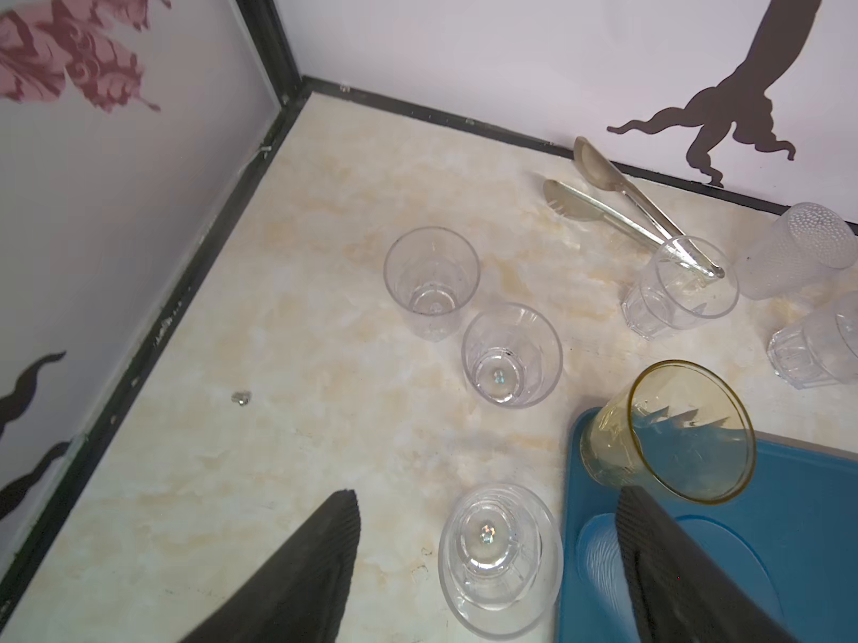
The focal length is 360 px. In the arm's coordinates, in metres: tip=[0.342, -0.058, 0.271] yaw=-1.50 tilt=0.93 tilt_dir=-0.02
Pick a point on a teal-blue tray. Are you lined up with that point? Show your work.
Teal-blue tray: pixel (831, 541)
Going straight down, the gripper lands at: (452, 502)
Offset right in the picture ≈ 0.354 m
Offset up in the picture ≈ -0.034 m
Picture right, in the arm's axes = (cos(yaw), sin(yaw)) = (cos(-1.50), sin(-1.50)) = (0.071, -0.997)
Picture up, in the arm's axes = (-sin(yaw), cos(yaw)) = (0.997, 0.071)
Move = offset right · picture right + offset up · picture up = 0.354 · (0.071, -0.997) + (-0.034) · (0.997, 0.071) = (-0.009, -0.355) m
Target = tip + move = (0.342, -0.058) + (-0.009, -0.355) = (0.333, -0.413) m
Length of the move = √((-0.009)² + (-0.355)²) = 0.355 m
Lined up (within 0.02 m)? 0.355 ≥ 0.02, so no
